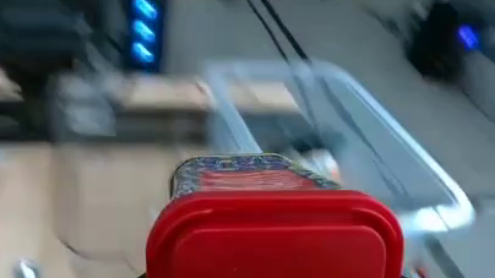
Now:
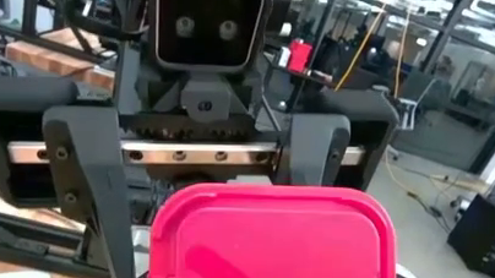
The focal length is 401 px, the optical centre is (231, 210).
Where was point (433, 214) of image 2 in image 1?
[390, 29]
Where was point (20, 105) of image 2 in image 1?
out of view
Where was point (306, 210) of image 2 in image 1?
moved
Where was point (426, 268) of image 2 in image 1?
[383, 84]
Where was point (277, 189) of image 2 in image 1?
moved
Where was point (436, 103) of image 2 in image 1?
out of view
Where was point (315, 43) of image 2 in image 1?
out of view
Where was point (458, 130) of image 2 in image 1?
out of view
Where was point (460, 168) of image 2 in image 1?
out of view
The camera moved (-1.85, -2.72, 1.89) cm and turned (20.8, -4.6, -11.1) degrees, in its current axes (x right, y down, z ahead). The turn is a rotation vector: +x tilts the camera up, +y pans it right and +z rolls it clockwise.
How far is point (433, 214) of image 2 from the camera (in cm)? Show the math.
Same point in image 1: (390, 29)
Lens distortion: small
Corrected for the turn = (390, 29) rotated by (-20.8, 4.6, 11.1) degrees = (432, 216)
Disparity in y = 216 - 214 = 2 px, too small to triangulate
Depth ≈ 386.1 cm
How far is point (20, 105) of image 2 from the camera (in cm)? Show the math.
Same point in image 1: out of view, so can't triangulate
Depth ≈ 15.4 cm
